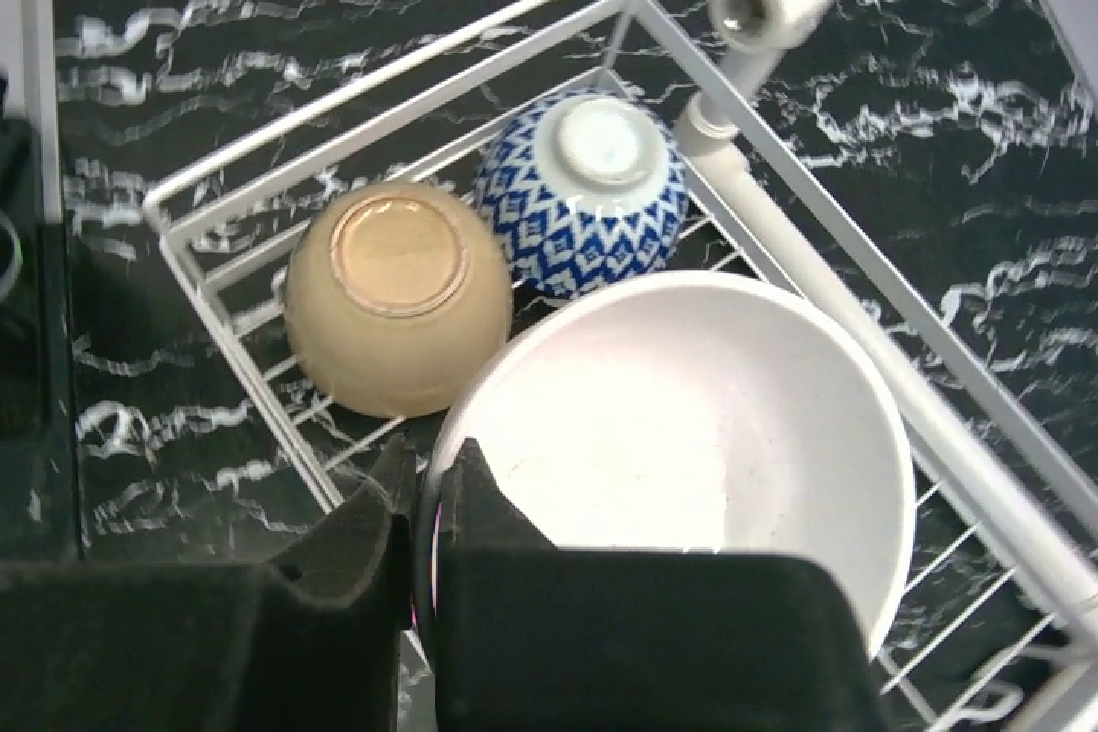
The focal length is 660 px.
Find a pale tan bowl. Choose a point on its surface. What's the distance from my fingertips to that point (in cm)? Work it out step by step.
Where the fingertips would meet: pixel (435, 451), depth ≈ 14.9 cm
Pale tan bowl: pixel (395, 296), depth ≈ 27.3 cm
Ahead = object depth - fingertip depth = 27.3 - 14.9 = 12.4 cm
Right of the fingertips ≈ -2.3 cm
Down from the fingertips ≈ -4.9 cm
Distance = √(ahead² + right² + down²) = √(12.4² + (-2.3)² + (-4.9)²) = 13.5 cm
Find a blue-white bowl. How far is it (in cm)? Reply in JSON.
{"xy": [580, 182], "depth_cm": 30.6}
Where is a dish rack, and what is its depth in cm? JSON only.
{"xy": [741, 237], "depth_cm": 40.1}
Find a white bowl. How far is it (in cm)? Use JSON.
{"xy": [682, 418], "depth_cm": 16.5}
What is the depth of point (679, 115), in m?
0.438
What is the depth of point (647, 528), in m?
0.172
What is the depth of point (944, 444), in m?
0.353
